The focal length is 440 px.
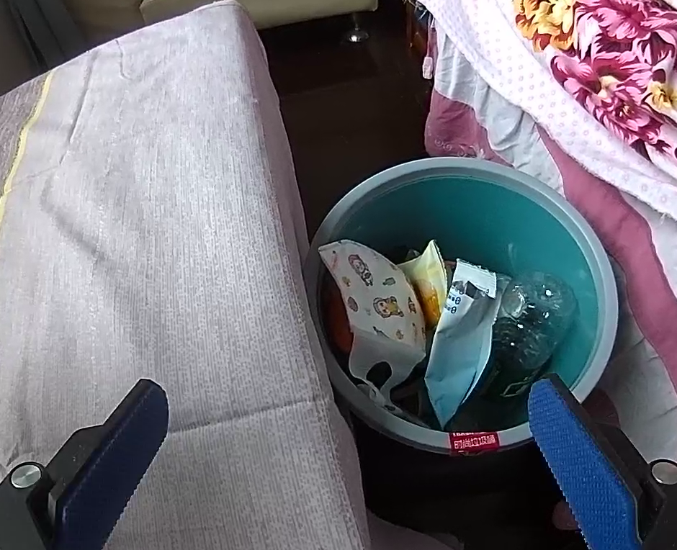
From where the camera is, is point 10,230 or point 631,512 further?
point 10,230

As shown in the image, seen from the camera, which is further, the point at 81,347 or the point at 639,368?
the point at 639,368

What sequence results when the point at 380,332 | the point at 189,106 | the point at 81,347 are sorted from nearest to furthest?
the point at 81,347 → the point at 380,332 → the point at 189,106

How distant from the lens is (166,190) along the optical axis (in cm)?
30.6

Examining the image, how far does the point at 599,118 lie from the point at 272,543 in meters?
0.350

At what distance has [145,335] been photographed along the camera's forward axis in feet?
0.803

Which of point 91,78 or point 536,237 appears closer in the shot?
point 536,237

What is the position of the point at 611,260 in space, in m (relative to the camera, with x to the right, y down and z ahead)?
(0.248, -0.011, 0.348)

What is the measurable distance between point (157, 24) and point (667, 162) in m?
0.552

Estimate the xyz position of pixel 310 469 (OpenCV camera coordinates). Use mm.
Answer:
(-14, 95, 201)

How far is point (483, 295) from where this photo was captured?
0.958 ft

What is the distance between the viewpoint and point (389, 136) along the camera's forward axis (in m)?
1.044

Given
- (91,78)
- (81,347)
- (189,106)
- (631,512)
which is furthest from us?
(91,78)

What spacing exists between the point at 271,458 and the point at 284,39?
4.470ft

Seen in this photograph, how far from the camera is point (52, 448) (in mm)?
213

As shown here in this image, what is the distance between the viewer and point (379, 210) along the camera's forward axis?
0.368 m

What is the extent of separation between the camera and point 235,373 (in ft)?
0.745

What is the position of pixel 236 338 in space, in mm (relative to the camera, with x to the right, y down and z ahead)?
(-56, 35, 238)

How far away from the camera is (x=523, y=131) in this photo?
18.58 inches

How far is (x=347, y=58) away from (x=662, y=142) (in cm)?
113.4

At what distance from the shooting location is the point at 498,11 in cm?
39.4

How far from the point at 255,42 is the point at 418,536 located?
52.1cm

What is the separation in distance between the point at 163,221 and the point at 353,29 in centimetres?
116.4
